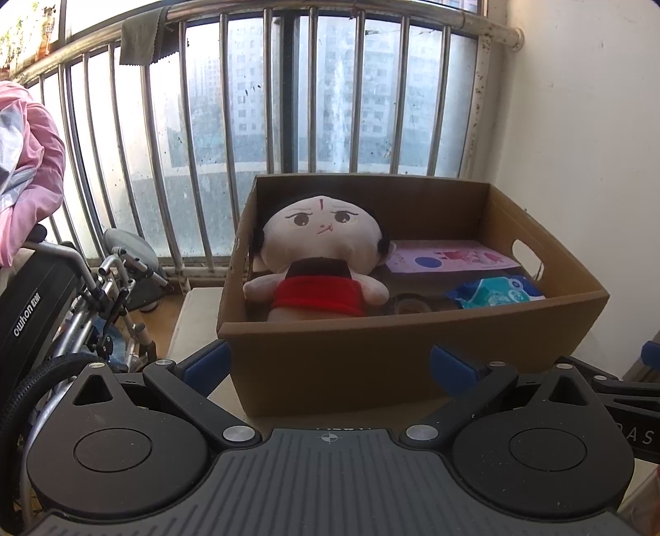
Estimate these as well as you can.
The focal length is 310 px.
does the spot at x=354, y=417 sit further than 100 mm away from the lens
Yes

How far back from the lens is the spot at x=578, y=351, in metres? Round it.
0.31 m

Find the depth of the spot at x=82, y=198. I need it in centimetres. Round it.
81 cm

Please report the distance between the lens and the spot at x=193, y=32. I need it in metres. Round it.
0.58 m

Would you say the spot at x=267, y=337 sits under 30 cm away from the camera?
Yes

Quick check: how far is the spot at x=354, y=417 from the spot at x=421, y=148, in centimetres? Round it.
79 cm

